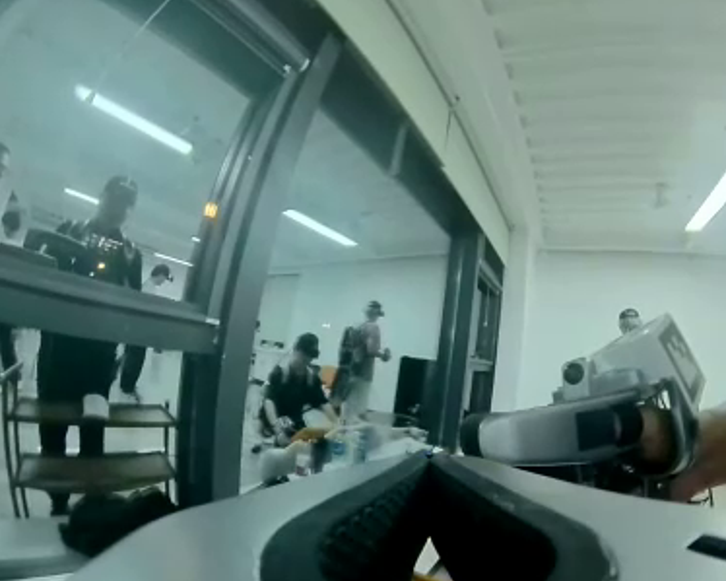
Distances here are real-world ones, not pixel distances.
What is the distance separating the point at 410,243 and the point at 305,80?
123.8cm

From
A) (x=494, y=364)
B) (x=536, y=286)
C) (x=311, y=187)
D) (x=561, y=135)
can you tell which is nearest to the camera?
(x=311, y=187)

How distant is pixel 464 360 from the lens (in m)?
2.020

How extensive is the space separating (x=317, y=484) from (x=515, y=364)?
2.983 meters

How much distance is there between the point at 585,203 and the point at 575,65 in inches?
68.04

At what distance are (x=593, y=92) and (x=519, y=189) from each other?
40.26 inches

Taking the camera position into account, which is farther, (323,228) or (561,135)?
(561,135)

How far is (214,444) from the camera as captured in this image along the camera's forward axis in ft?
1.955

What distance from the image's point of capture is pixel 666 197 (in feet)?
5.300

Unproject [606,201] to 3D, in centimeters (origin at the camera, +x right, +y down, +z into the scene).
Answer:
(249.3, -101.3, 237.9)

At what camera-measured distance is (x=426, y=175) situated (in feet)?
6.523

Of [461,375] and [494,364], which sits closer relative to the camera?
[461,375]

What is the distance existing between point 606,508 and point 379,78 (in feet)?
4.394

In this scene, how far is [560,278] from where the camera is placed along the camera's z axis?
3.230 meters

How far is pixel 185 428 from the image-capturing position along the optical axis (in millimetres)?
693

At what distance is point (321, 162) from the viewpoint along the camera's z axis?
134.4cm

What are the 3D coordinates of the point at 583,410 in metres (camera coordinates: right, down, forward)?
(0.111, 0.062, 0.116)

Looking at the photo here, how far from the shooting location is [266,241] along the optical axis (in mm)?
730

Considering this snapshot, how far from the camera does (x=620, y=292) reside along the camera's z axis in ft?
9.105

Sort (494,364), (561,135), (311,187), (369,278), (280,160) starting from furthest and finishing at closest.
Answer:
(494,364)
(561,135)
(369,278)
(311,187)
(280,160)

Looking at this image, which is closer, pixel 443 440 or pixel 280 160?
pixel 280 160

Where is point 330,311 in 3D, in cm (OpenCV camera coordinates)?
(-15.5, 10.1, 142.2)

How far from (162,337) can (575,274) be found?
4047 mm
